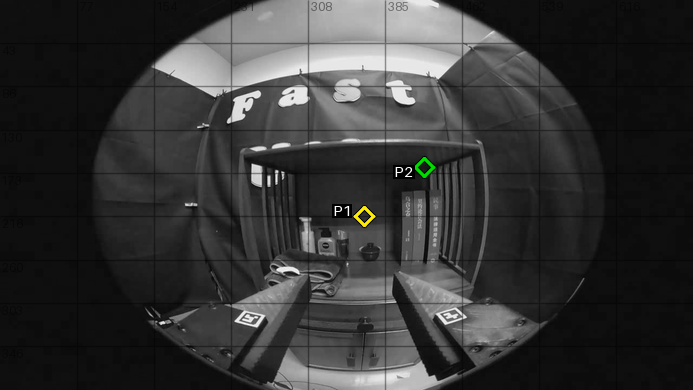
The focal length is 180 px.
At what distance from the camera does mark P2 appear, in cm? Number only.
62.2
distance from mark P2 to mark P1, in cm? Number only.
32.2
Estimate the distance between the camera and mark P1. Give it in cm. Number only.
67.6
